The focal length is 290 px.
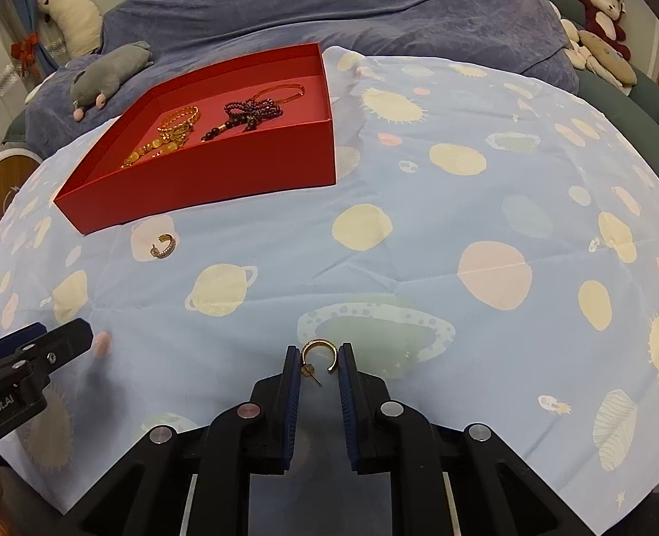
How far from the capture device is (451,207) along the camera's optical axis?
0.557 ft

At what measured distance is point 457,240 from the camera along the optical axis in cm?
15.5

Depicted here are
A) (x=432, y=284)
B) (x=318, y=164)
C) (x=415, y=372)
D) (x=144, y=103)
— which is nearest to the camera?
(x=415, y=372)

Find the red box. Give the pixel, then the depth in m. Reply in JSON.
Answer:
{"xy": [207, 176], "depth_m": 0.170}

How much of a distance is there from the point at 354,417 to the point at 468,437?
33 millimetres

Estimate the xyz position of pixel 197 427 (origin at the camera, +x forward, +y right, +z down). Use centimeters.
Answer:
(11.0, -6.2, 7.4)

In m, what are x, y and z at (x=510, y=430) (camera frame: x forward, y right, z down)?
(0.095, 0.083, 0.071)

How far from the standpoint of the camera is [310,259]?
6.16 inches

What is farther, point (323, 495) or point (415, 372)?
point (415, 372)

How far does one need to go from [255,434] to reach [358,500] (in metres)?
0.06

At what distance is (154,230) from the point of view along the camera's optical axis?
0.18 metres

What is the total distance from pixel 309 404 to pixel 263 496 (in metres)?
0.05

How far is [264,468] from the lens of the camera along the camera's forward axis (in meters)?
0.06

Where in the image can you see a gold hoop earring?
[318,355]

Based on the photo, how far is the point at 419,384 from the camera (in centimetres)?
11.5

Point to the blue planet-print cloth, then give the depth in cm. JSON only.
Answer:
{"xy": [411, 260], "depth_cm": 15.0}

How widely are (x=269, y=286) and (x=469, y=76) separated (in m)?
0.41

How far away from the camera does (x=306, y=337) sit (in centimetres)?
13.2

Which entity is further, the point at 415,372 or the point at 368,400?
the point at 415,372

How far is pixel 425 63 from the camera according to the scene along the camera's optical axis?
34.3 cm
